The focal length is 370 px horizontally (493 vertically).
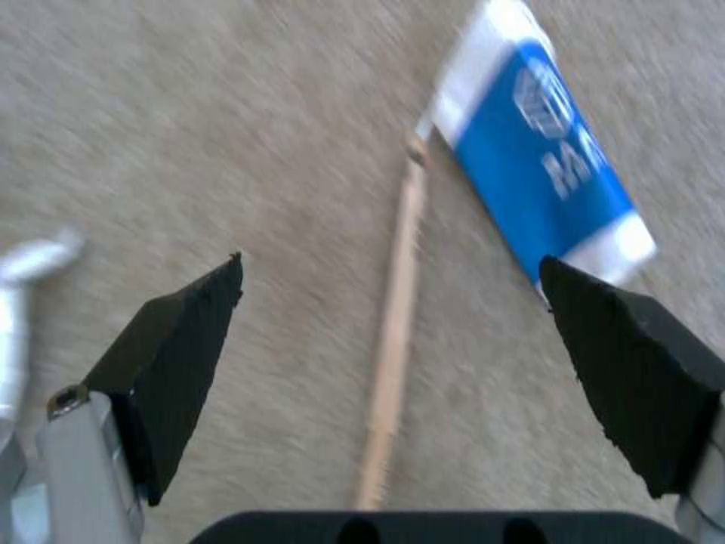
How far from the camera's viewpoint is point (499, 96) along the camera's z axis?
20.2cm

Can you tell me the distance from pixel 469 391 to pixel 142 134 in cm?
23.8

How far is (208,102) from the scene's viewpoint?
0.24 meters

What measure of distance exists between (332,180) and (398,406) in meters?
0.11

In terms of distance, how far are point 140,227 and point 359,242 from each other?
5.25 inches

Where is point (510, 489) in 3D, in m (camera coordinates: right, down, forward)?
(0.081, 0.090, 0.201)

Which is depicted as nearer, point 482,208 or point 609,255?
point 609,255

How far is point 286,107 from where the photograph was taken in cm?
24.7

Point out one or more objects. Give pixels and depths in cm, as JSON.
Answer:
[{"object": "wooden stick", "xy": [397, 333], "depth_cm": 21.3}, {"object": "blue-and-white wrapper", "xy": [540, 162], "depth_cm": 19.5}]

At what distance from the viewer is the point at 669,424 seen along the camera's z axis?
75mm

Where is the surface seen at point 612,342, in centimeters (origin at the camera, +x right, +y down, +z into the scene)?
(6.2, 1.3, 9.1)

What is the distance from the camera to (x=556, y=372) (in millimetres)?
217

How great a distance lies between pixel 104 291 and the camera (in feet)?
0.69

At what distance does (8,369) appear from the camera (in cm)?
19.8

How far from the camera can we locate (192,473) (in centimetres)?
19.0

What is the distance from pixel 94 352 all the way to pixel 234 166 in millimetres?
112

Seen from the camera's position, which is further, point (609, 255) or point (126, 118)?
point (126, 118)
